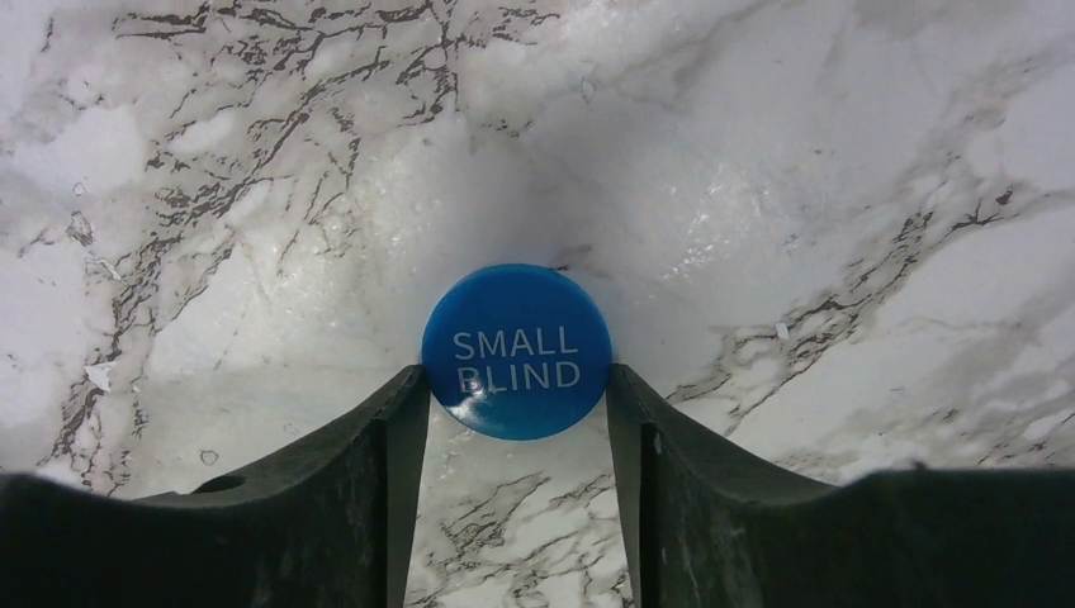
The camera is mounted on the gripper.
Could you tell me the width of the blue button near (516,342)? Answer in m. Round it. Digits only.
0.05
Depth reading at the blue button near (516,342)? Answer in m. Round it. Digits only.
0.14
